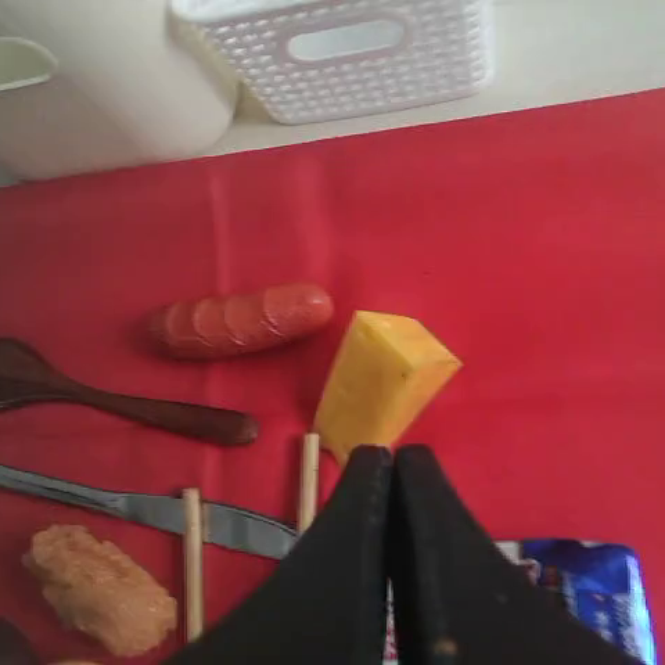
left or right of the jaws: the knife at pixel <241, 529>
Left, I think.

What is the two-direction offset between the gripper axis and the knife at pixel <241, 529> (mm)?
Move 61 mm to the left and 123 mm down.

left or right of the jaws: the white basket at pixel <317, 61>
Left, I think.

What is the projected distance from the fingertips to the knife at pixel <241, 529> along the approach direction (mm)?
Estimated 144 mm.

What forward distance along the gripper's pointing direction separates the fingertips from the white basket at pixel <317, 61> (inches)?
Roughly 9.5 in.

